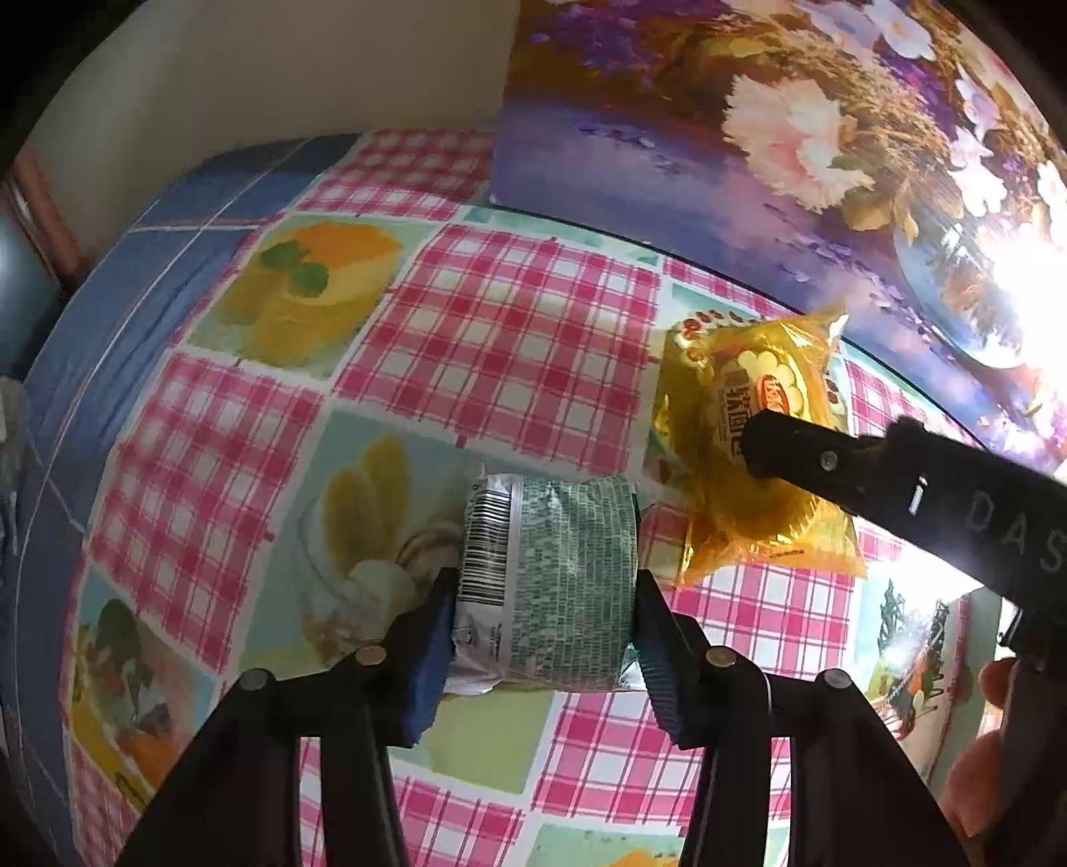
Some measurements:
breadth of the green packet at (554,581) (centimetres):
4.7
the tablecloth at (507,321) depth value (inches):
6.8
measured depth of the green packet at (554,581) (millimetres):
106
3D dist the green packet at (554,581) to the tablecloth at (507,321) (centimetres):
11.8
